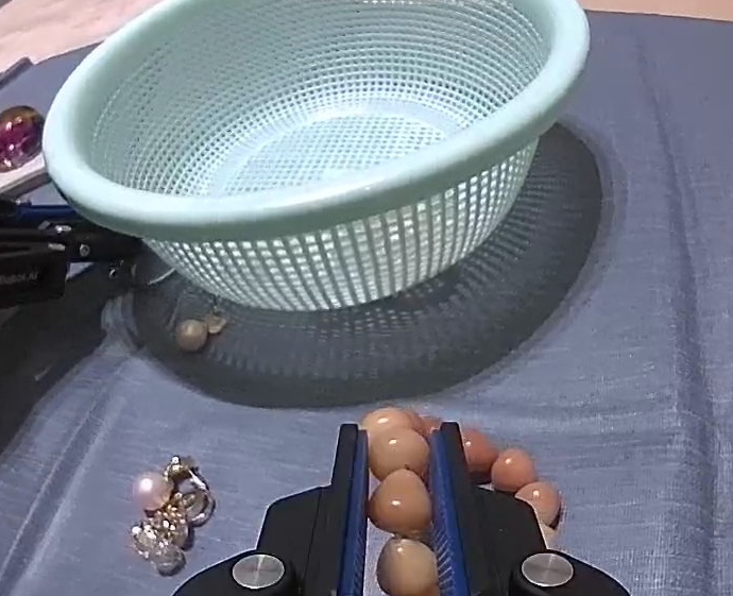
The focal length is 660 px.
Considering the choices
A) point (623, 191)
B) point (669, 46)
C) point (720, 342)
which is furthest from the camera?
point (669, 46)

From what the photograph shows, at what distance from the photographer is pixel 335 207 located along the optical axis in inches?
6.52

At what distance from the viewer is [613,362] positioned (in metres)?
0.20

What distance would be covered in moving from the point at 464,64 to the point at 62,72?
0.37 m

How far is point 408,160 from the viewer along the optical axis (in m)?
0.17

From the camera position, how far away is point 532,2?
23.8 cm

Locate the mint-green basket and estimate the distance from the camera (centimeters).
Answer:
(134,199), 17.8 centimeters

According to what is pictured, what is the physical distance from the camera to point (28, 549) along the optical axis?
0.18 m

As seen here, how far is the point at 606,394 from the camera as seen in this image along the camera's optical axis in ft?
0.62

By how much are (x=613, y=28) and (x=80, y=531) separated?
1.263 feet

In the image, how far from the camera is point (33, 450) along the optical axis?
209mm

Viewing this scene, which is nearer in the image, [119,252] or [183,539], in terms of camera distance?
[183,539]

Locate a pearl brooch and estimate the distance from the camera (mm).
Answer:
[171,512], 183 mm

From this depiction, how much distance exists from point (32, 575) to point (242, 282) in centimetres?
11.9

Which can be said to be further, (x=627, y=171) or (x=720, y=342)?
(x=627, y=171)

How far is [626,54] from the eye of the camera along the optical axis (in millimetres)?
334

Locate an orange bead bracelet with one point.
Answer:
(405, 512)

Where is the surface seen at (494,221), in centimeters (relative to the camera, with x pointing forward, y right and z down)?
(23.2, 4.6, -2.8)

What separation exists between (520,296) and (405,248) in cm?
4.8

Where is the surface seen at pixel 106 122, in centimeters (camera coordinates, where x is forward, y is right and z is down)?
(25.0, -10.8, -7.2)
